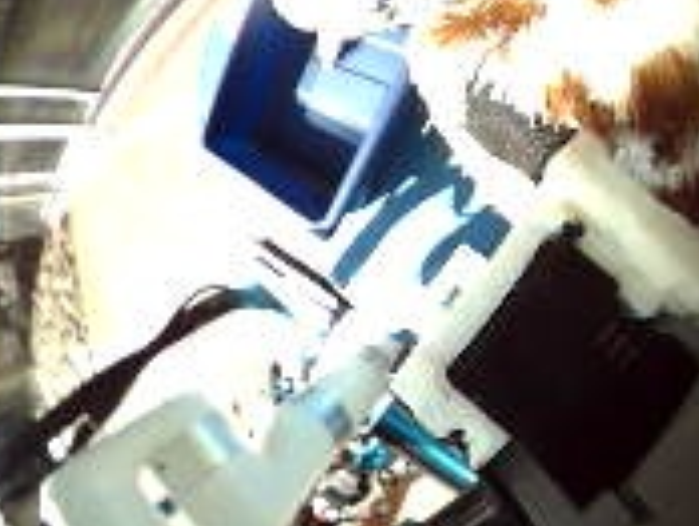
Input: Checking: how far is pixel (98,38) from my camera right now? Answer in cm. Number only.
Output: 123.6
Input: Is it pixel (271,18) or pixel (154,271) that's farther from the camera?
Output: pixel (154,271)
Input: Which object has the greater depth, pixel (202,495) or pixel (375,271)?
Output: pixel (375,271)
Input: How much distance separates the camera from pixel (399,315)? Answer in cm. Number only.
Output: 38.7
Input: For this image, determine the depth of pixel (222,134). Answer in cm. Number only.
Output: 38.2
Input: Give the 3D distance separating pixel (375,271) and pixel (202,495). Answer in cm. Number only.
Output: 31.6
